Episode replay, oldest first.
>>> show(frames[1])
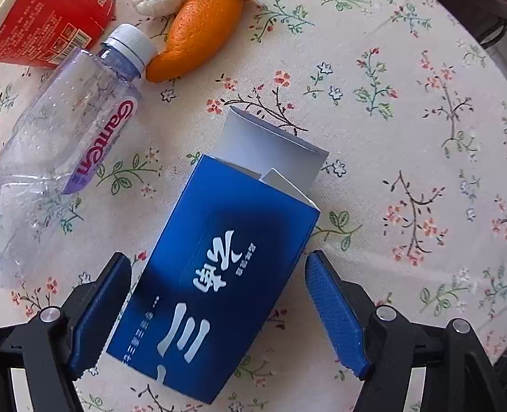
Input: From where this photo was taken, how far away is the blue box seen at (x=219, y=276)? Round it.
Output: Approx. 11 centimetres
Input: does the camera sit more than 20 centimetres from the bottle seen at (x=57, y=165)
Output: No
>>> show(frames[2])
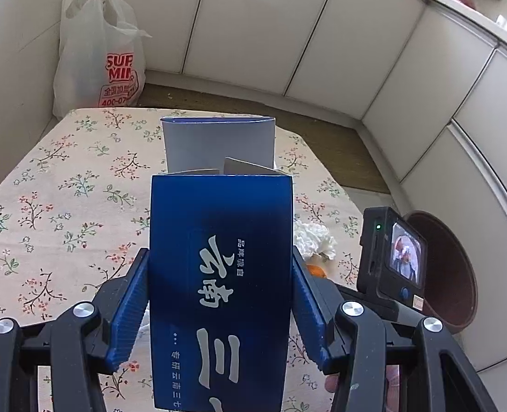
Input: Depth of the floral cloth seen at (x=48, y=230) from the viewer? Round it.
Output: Approx. 28 centimetres
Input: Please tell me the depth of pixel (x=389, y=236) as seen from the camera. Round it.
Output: Approx. 22 centimetres
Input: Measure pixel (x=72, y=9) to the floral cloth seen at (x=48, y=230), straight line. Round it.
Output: Approx. 63 centimetres
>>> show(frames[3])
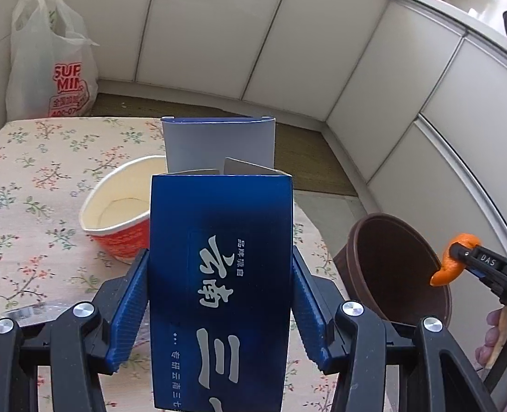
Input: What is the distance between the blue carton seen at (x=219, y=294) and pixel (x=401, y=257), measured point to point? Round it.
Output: Approx. 56 centimetres
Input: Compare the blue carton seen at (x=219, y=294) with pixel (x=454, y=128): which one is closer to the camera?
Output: The blue carton seen at (x=219, y=294)
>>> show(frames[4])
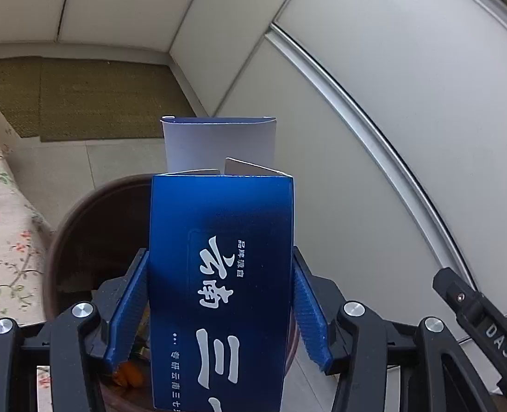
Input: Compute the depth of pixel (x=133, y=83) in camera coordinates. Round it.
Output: Approx. 82 centimetres
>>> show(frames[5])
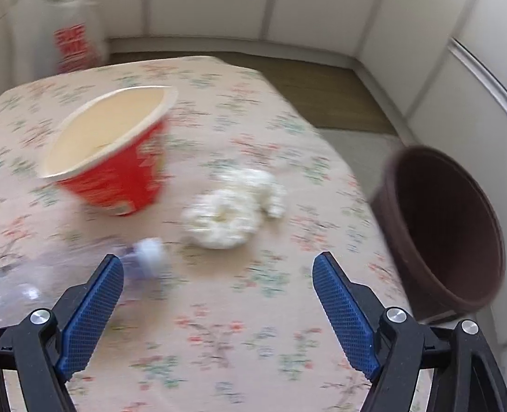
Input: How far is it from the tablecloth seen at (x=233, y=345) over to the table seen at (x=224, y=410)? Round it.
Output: Approx. 6 centimetres
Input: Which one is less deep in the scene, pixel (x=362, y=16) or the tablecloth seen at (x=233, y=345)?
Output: The tablecloth seen at (x=233, y=345)
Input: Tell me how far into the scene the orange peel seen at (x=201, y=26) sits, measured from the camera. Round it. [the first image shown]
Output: Approx. 15 centimetres
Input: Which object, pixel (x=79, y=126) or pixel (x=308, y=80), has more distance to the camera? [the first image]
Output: Pixel (x=308, y=80)
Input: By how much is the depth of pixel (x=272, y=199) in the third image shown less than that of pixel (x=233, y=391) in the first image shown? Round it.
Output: 4 centimetres
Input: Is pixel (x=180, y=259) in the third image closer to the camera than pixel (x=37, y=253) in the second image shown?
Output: Yes
